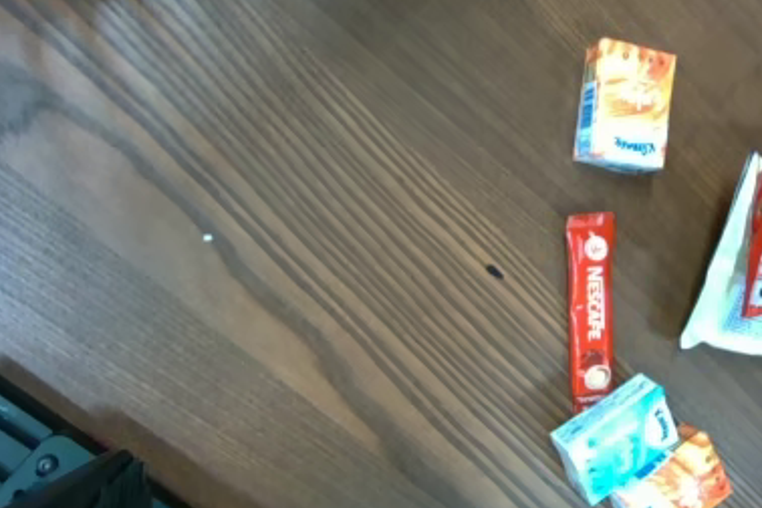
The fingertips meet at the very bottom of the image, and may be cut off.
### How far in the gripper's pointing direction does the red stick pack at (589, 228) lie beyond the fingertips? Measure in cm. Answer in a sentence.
Looking down the gripper's axis, the fingertips are behind the red stick pack at (589, 228) by 30.9 cm.

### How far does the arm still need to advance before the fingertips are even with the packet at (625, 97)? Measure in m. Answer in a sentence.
For the fingertips to be even with the packet at (625, 97), the arm must advance 0.330 m.

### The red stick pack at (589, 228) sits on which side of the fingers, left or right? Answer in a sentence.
From the hand's current position, the red stick pack at (589, 228) is to the right.

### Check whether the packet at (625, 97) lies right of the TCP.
yep

